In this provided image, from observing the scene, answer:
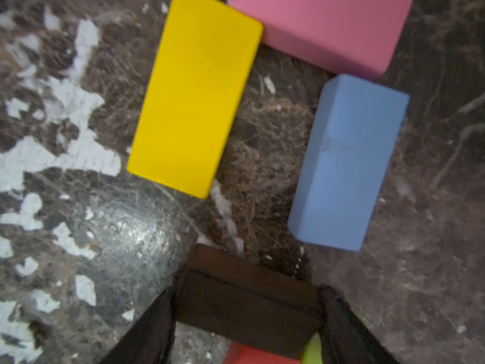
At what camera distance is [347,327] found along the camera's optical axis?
0.225 ft

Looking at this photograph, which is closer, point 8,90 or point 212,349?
point 8,90

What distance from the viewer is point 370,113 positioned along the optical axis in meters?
0.074

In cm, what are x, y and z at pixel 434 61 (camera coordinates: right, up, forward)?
(8.5, 4.9, 8.8)

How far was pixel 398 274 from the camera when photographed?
0.105 metres

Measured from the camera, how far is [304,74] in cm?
8.5

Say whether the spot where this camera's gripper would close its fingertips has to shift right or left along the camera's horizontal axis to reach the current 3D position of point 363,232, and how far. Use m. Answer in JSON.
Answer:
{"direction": "right", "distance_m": 0.048}

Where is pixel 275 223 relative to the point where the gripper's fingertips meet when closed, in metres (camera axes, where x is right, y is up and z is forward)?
(0.013, 0.033, 0.001)

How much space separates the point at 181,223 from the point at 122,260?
1.26 inches

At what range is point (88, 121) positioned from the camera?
8.4 centimetres

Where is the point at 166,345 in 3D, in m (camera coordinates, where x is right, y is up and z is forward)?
(-0.031, -0.062, 0.083)

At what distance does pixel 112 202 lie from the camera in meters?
0.090

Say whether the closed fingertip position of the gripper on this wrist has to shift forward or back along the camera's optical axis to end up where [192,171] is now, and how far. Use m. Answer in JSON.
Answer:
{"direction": "back", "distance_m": 0.021}

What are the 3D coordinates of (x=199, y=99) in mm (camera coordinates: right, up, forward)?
(-15, 27, 71)

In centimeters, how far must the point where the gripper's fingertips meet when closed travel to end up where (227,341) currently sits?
2.9

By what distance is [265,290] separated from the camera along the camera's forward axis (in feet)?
0.262

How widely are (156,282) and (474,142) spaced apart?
0.164 metres

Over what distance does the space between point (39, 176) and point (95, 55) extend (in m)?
0.052

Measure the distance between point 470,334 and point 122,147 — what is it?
0.687ft

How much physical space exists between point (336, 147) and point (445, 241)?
86mm

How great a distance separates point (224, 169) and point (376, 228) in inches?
3.12

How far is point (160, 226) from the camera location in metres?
0.093

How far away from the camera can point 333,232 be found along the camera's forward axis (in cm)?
8.2

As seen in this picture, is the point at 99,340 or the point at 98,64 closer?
the point at 98,64
